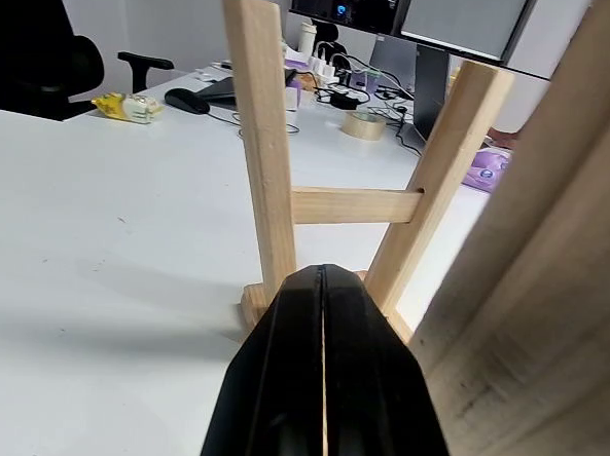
Between the point at (67, 319) and the point at (604, 289), which is nearer the lens?

The point at (604, 289)

How far away does the point at (193, 347) sit from the point where this was shot?

245 millimetres

what is distance between the point at (604, 289) and the point at (382, 298)

195 millimetres

camera to the point at (135, 344) distance pls

238 millimetres

